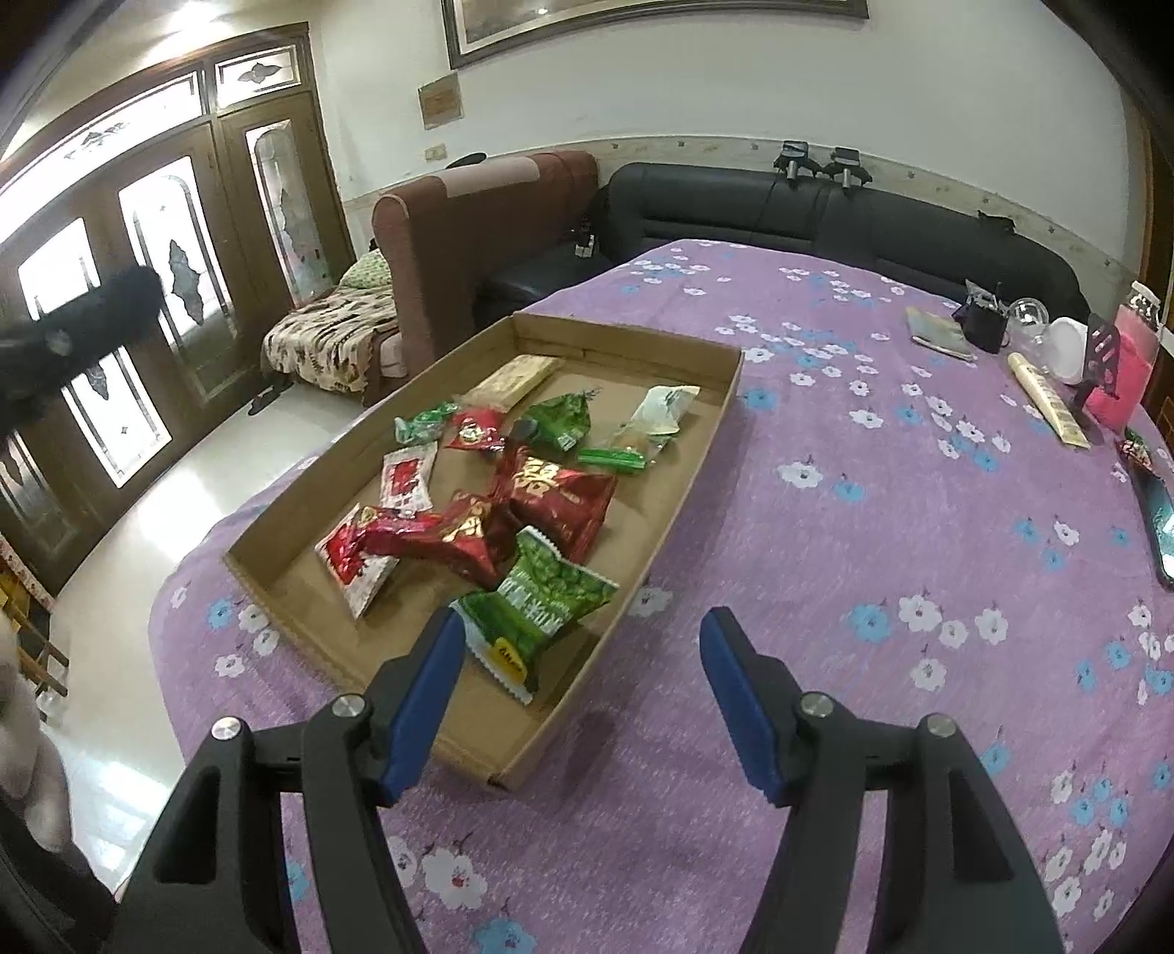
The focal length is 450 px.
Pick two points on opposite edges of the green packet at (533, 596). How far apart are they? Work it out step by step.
Real size ≈ 5.6 cm
Opposite edges: (482, 663), (564, 558)
Size in the image = √((564 - 482)² + (663 - 558)²) = 133 px
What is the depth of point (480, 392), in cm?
30.8
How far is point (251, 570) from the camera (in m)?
0.207
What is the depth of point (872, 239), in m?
1.005
